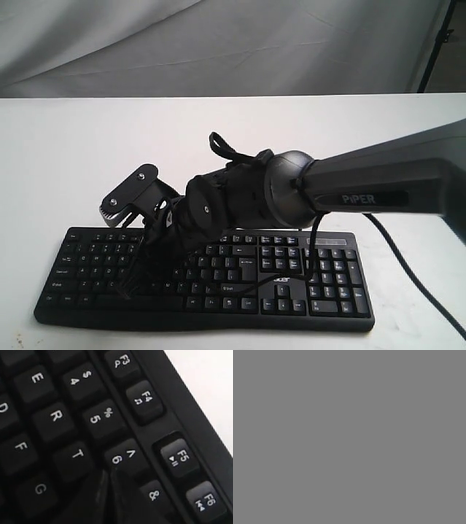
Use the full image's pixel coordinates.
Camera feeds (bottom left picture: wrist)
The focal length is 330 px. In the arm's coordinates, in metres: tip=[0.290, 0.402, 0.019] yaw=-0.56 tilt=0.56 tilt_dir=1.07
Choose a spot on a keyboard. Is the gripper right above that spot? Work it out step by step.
Keyboard: at (1, 409)
Going straight down, the gripper lands at: (108, 509)
Gap right in the image ≈ -0.046 m
Gap up in the image ≈ 0.041 m
Image right, in the arm's axes = (cos(yaw), sin(yaw)) = (cos(-0.56), sin(-0.56)) = (0.847, -0.531)
Image up, in the arm's axes = (-sin(yaw), cos(yaw)) = (0.531, 0.847)
Move = gap right × image right + gap up × image up = -0.046 × (0.847, -0.531) + 0.041 × (0.531, 0.847) = (-0.017, 0.059) m
Goal = tip + move = (0.290, 0.402) + (-0.017, 0.059) = (0.273, 0.461) m
Length of the move = √((-0.017)² + 0.059²) = 0.061 m
Lined up (within 0.02 m)? 0.061 ≥ 0.02, so no
